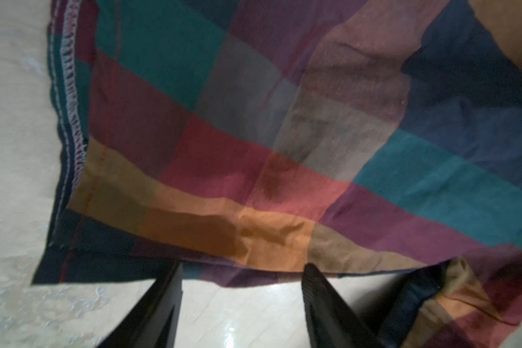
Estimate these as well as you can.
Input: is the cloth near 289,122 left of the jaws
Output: Nope
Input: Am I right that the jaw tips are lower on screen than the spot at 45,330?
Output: Nope
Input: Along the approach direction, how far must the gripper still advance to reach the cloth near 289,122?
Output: 0.043 meters
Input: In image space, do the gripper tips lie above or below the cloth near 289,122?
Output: Below
